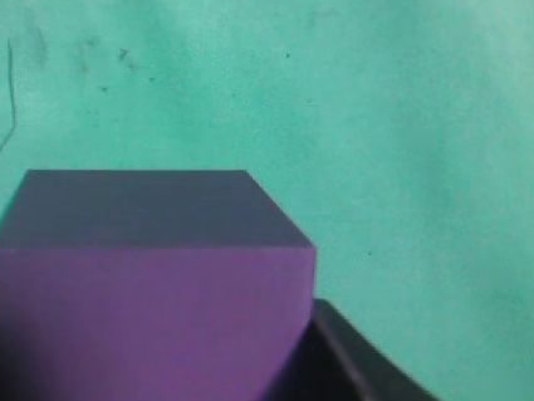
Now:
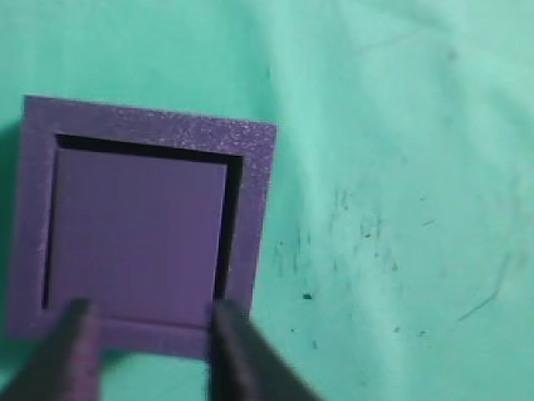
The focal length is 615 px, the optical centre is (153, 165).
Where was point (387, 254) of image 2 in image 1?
out of view
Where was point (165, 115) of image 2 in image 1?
out of view
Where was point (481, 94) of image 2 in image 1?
out of view
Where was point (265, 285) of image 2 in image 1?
out of view
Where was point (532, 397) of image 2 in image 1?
hidden
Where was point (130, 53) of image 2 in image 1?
out of view
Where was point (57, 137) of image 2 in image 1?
out of view
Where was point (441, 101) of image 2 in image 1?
out of view
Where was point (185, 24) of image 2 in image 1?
out of view
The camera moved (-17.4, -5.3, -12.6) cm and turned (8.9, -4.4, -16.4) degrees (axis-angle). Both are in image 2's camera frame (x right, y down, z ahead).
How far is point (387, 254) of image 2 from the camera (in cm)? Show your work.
Match in image 1: out of view, so can't triangulate
Depth by eye ~ 27.8 cm
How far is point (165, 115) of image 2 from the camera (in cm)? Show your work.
Match in image 1: out of view, so can't triangulate
Depth by eye ~ 19.3 cm
